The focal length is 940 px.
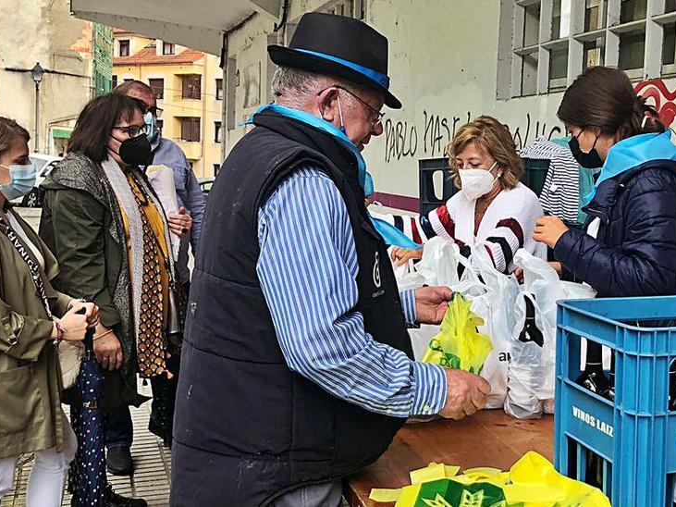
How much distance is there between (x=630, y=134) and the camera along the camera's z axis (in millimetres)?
2832

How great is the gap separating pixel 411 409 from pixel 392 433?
21cm

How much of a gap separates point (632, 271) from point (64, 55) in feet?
113

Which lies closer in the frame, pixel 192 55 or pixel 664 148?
pixel 664 148

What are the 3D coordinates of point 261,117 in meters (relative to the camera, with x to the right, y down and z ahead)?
(-0.17, -0.31, 2.16)

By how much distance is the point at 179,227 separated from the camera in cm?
472

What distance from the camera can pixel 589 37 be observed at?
6237 mm

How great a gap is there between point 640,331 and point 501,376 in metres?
1.09

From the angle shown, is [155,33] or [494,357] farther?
[155,33]

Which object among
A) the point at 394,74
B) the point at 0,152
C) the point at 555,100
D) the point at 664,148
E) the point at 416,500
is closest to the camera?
the point at 416,500

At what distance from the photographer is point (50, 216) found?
3.98 metres

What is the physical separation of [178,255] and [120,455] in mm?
1096

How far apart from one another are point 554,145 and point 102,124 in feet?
8.80

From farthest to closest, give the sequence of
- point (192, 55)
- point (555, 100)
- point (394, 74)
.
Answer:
point (192, 55) > point (394, 74) > point (555, 100)

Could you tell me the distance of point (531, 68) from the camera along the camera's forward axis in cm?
735

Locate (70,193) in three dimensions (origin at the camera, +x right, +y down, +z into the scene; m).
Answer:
(-1.08, -0.24, 3.93)

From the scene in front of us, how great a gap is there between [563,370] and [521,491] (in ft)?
1.13

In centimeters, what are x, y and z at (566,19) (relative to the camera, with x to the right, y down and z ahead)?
(164, -168, 662)

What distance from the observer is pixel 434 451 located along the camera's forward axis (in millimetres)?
2429

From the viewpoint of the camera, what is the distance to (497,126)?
421 cm

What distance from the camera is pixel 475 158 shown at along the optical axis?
4.14 m

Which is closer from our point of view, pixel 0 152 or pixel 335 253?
pixel 335 253

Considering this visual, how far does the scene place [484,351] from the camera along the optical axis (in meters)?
2.69
